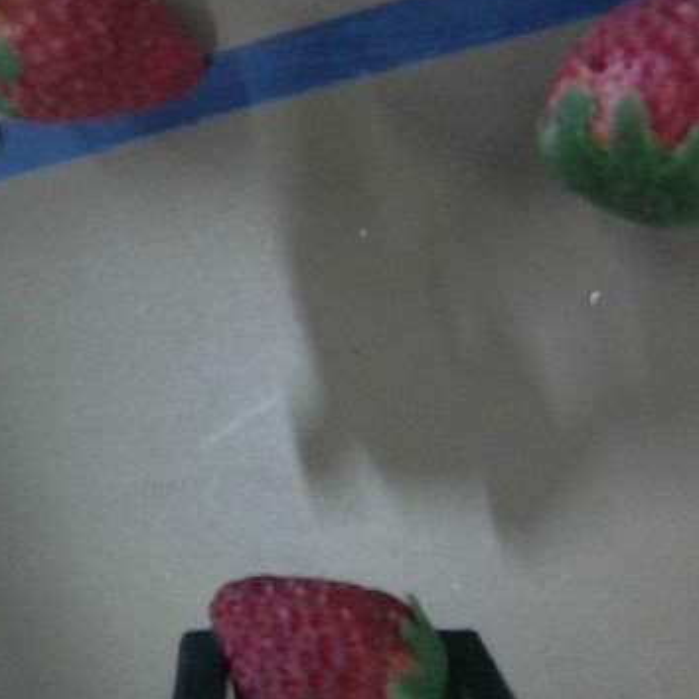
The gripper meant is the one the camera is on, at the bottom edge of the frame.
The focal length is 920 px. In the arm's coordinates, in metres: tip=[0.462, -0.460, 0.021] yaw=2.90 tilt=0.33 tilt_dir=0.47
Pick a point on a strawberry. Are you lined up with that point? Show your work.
Strawberry: at (320, 676)
Spot straight below the gripper: (332, 686)
Offset right in the image ≈ 0.003 m
Offset up in the image ≈ 0.022 m
Image right, in the arm's axes = (cos(yaw), sin(yaw)) = (cos(2.90), sin(2.90)) = (-0.971, 0.239)
Image up, in the arm's axes = (-sin(yaw), cos(yaw)) = (-0.239, -0.971)
Move = offset right × image right + offset up × image up = 0.003 × (-0.971, 0.239) + 0.022 × (-0.239, -0.971) = (-0.008, -0.021) m
Target = tip + move = (0.462, -0.460) + (-0.008, -0.021) = (0.454, -0.481) m
Length of the move = √((-0.008)² + (-0.021)²) = 0.022 m
Lined up (within 0.02 m)? 0.022 ≥ 0.02, so no
